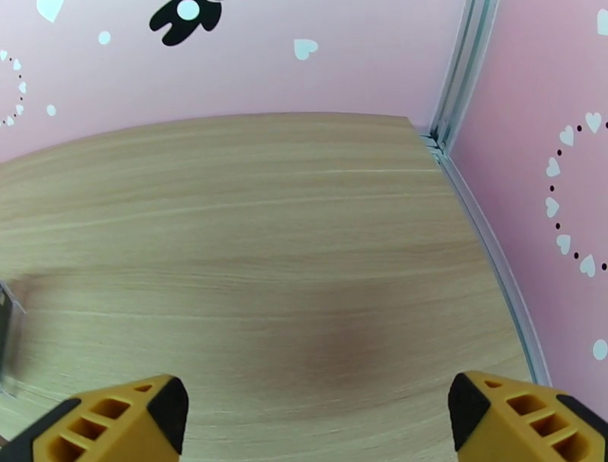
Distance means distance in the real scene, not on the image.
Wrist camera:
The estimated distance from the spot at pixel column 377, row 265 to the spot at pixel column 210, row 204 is 7.3 in.
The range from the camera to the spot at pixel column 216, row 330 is 9.6 in.
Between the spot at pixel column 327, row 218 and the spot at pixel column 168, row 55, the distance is 12.8 in.
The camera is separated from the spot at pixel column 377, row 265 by 11.7 in.
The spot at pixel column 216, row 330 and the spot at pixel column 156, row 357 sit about 2.3 in from each other.
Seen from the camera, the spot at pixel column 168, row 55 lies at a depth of 14.1 in.
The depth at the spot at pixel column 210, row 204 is 13.0 in.
